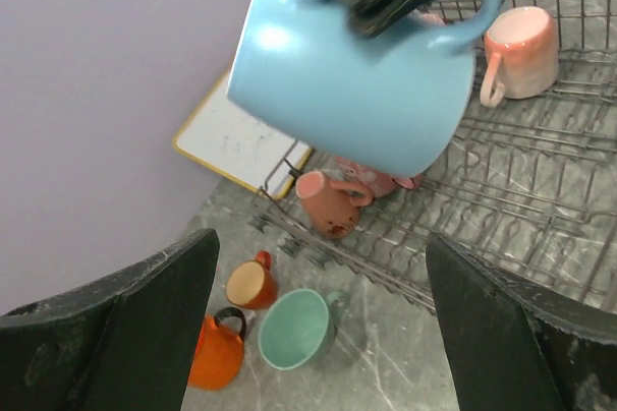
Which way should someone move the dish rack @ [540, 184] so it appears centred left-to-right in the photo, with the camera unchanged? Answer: left
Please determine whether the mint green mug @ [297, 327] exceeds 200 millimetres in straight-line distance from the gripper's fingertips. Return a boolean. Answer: true
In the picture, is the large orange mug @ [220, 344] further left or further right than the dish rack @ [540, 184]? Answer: left
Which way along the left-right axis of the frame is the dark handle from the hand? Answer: left
